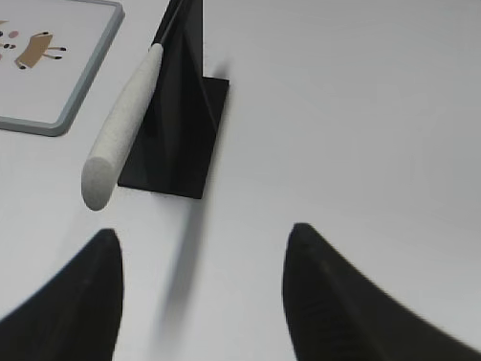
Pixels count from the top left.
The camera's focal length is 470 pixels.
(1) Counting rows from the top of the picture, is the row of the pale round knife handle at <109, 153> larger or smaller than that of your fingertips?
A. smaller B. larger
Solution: A.
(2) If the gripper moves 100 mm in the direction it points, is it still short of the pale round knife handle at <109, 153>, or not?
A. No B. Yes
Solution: B.
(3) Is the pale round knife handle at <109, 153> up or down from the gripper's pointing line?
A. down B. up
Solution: A.
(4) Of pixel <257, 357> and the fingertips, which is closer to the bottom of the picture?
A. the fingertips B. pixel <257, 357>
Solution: B.
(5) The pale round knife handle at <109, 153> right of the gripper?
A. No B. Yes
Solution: A.
